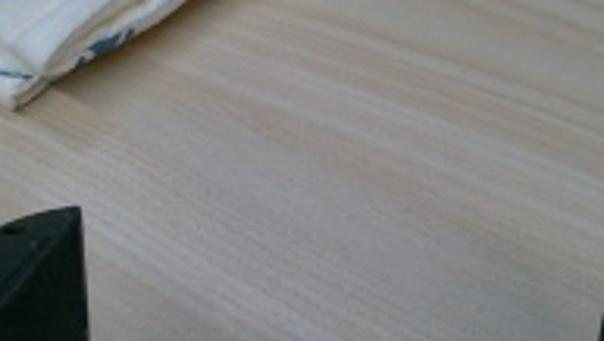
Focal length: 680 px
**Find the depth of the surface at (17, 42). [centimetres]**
Around 16.9 cm

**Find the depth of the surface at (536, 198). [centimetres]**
Around 15.5 cm

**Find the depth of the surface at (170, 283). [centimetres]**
Around 14.3 cm

